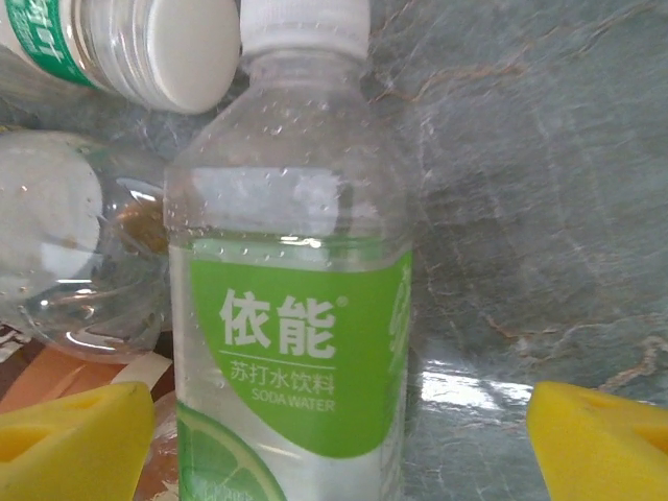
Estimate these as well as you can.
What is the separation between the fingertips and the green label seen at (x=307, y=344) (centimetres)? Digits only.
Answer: 2.1
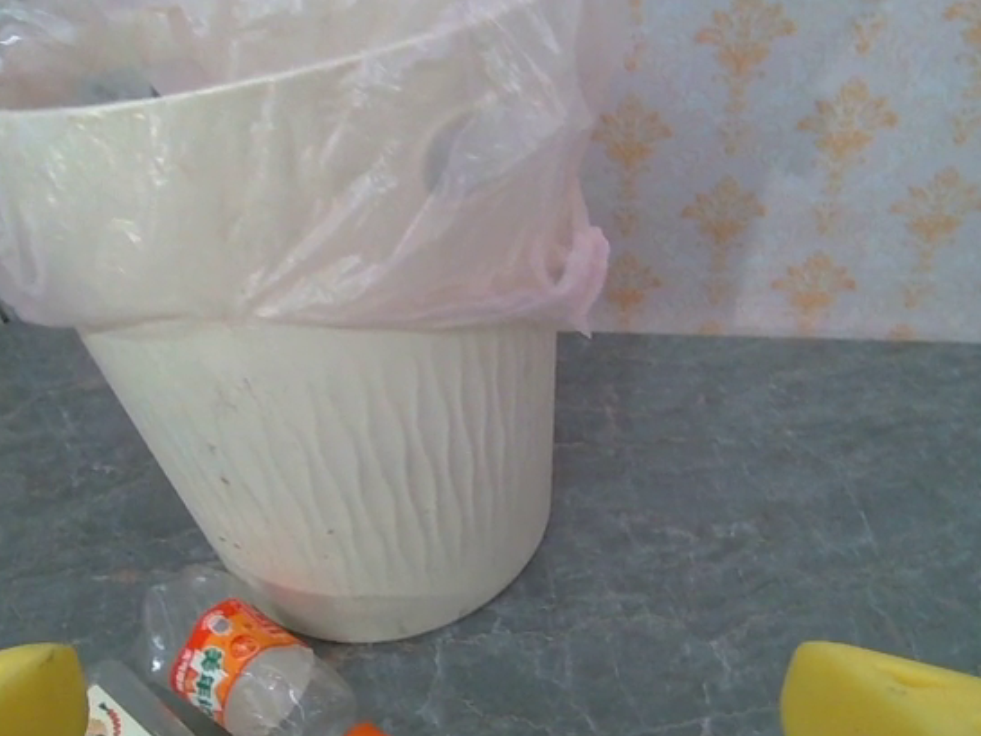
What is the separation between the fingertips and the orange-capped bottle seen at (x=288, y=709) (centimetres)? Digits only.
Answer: 25.3
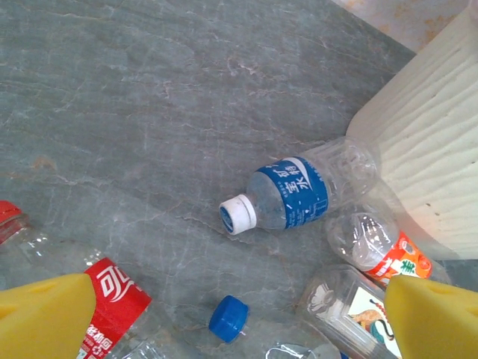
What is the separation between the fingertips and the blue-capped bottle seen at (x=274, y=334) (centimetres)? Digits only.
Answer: 17.4
